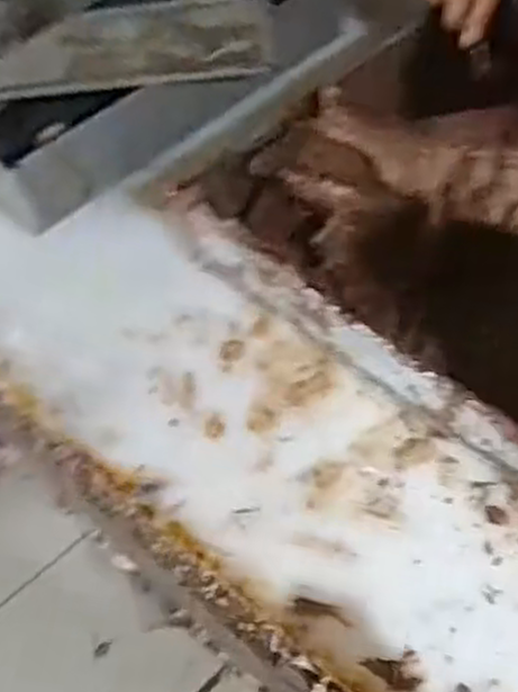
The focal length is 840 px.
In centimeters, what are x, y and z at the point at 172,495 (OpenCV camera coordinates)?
(-6.0, 10.7, 60.0)

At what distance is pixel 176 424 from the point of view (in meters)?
0.647

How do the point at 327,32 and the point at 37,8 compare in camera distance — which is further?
the point at 327,32

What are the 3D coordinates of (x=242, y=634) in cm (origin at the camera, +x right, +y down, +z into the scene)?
(-1.1, 18.9, 54.0)

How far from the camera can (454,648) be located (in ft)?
1.625

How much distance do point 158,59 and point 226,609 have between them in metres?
0.455

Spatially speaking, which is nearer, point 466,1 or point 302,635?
point 302,635

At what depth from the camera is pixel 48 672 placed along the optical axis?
55.54 inches

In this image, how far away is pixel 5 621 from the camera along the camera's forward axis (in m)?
1.506

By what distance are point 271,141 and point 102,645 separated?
1.012 metres

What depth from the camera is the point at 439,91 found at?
847 millimetres

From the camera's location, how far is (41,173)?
75.1 centimetres

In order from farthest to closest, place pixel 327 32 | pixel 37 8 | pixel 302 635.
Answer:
pixel 327 32, pixel 37 8, pixel 302 635

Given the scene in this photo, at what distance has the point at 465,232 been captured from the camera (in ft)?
2.159

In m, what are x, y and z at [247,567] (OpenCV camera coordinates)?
(-0.007, 0.148, 0.554)

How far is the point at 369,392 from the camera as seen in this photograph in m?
0.636

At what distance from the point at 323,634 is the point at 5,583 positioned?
4.619 ft

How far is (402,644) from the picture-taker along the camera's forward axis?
0.504 meters

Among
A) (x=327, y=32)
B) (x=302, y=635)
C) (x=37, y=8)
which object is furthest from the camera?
(x=327, y=32)

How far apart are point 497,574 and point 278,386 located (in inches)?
8.67

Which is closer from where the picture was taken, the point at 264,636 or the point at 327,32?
the point at 264,636

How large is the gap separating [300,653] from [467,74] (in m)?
0.574

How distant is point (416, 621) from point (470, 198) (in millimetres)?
322
